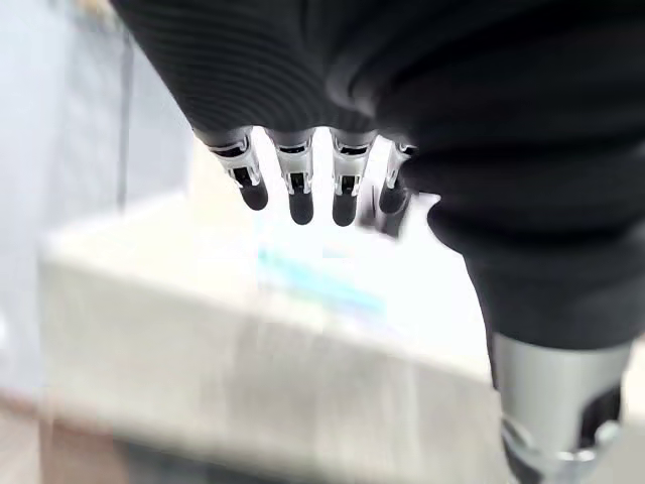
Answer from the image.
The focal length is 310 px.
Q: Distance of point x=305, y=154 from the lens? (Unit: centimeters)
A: 13.8cm
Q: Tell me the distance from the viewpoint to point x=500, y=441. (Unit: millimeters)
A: 351mm
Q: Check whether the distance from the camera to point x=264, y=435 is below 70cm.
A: yes
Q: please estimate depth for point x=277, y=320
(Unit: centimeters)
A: 30.0cm
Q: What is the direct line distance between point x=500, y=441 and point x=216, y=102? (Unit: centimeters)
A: 42.3cm
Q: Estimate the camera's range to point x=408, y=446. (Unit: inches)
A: 13.8in
